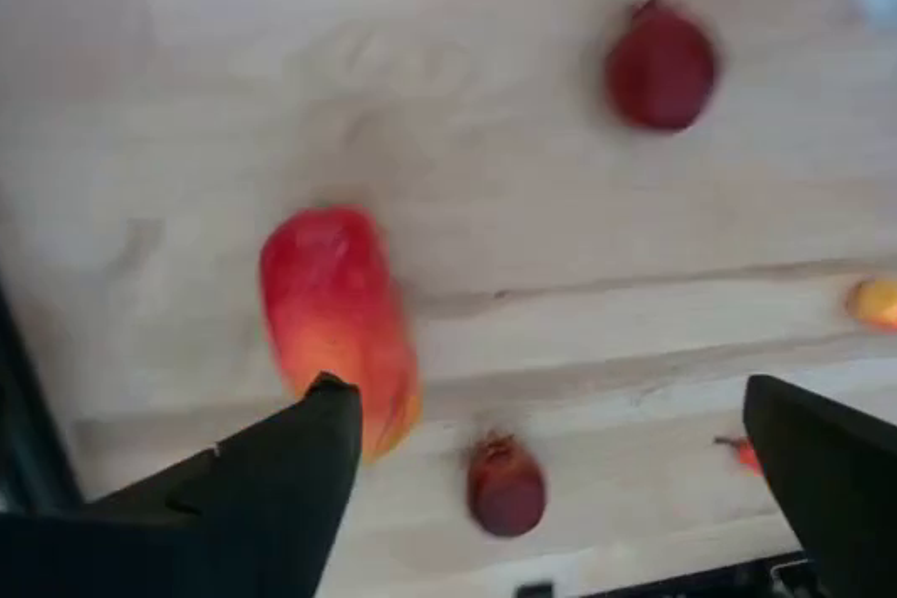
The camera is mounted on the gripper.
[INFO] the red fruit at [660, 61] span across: 0.043 m
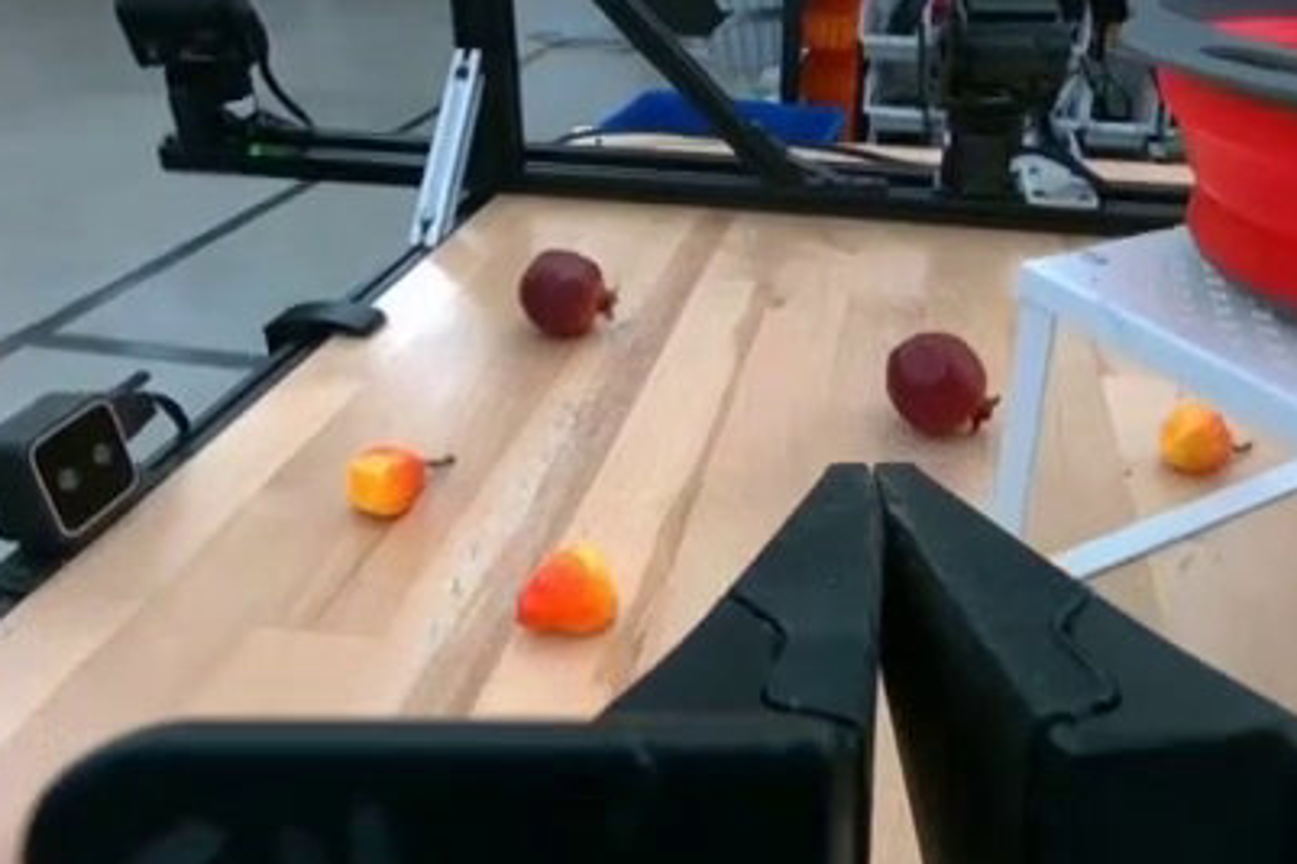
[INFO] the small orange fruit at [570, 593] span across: 0.031 m
